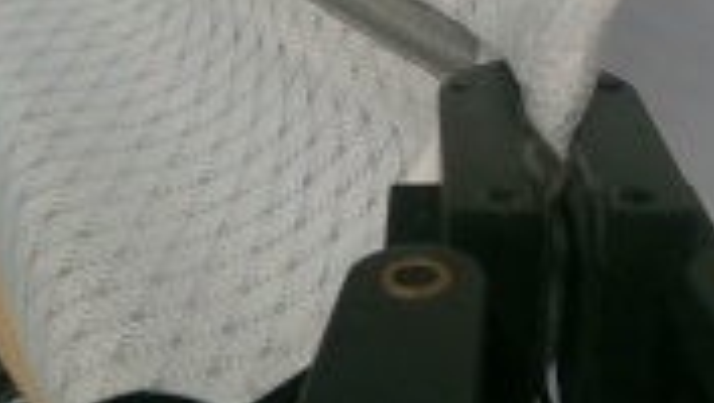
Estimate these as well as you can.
- direct distance pixel (123, 38)–pixel (699, 46) (centimeters): 12.9
- pixel (54, 211) camera range (centimeters): 19.1
- camera range to pixel (699, 46) (centimeters): 15.7
- depth of pixel (655, 352) (centimeters): 7.7
- pixel (635, 74) camera distance (centimeters): 16.2
- which farther pixel (300, 332) vs pixel (175, 231): pixel (175, 231)
